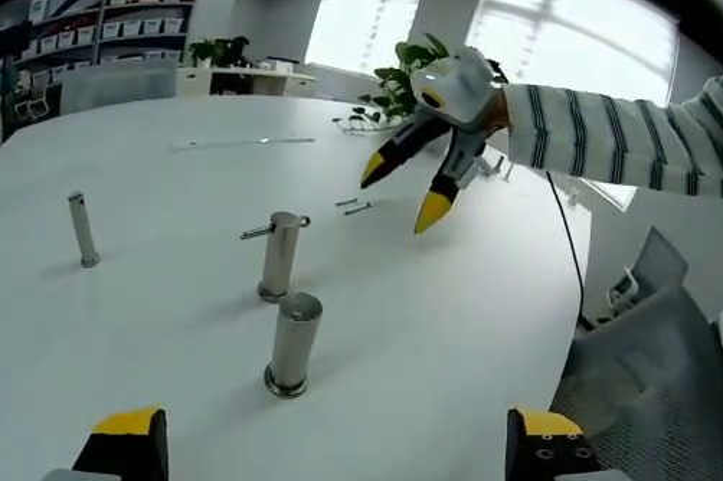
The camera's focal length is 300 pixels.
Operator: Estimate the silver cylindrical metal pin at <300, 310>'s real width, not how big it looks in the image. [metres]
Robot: Just about 0.017 m.
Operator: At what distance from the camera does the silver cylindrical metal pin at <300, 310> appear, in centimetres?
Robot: I'd say 13.4 cm.
